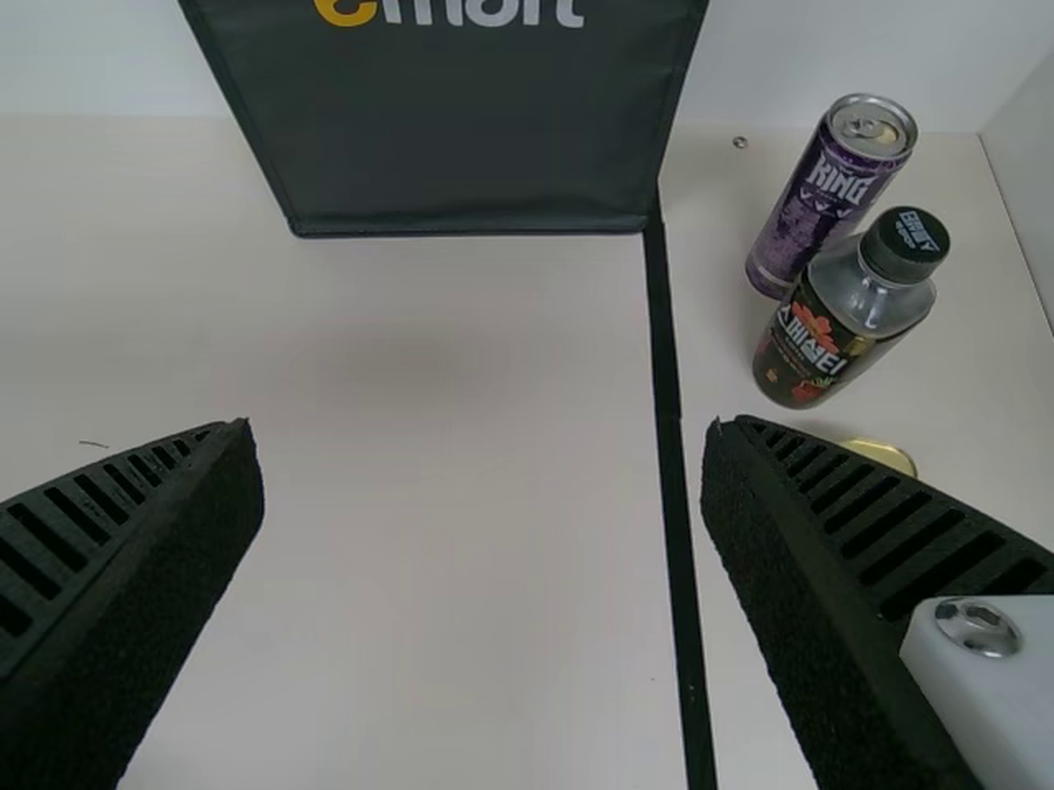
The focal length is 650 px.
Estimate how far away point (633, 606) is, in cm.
41.3
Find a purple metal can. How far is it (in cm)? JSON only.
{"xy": [862, 144], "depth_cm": 38.3}
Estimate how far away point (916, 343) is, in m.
0.500
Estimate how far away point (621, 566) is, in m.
0.424
